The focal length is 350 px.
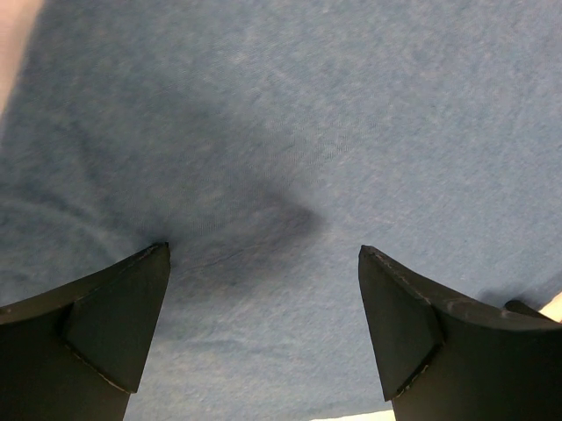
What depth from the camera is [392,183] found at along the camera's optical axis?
179 mm

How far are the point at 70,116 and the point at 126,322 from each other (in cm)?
6.7

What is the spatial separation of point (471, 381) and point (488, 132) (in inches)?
6.46

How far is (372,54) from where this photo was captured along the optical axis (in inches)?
5.30

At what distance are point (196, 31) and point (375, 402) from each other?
37.1 cm

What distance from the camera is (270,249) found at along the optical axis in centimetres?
17.2

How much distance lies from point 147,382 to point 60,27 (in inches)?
6.98

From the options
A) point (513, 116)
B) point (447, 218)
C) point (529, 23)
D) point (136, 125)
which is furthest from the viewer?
point (447, 218)

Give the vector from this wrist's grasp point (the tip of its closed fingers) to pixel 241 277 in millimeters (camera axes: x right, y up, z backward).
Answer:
(-12, -16, -26)

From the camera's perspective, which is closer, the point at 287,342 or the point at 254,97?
the point at 254,97

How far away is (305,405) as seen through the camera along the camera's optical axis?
288mm

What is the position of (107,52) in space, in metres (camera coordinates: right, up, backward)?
(-0.050, 0.048, -0.102)

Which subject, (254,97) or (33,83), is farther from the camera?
(254,97)

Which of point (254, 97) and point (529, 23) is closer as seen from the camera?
point (254, 97)

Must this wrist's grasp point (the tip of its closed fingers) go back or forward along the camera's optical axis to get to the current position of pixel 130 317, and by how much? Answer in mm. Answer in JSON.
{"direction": "back", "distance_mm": 38}

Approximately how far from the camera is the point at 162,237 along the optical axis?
14.4cm

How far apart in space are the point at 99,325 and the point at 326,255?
124mm

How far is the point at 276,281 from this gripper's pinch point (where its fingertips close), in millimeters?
43

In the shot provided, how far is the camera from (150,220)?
0.14 metres

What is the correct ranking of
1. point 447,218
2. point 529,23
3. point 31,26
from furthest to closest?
point 447,218 → point 529,23 → point 31,26

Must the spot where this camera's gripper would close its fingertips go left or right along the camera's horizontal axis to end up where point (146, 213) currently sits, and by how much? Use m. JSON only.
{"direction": "left", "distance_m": 0.045}

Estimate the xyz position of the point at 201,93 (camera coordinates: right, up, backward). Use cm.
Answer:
(-2.5, 4.2, -11.8)

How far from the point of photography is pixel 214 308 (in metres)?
0.18

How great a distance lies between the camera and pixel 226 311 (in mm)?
185

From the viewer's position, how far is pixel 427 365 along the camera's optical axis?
82mm

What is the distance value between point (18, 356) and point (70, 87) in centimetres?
7.7

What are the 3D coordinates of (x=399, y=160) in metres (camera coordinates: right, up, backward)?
(0.062, 0.026, -0.172)
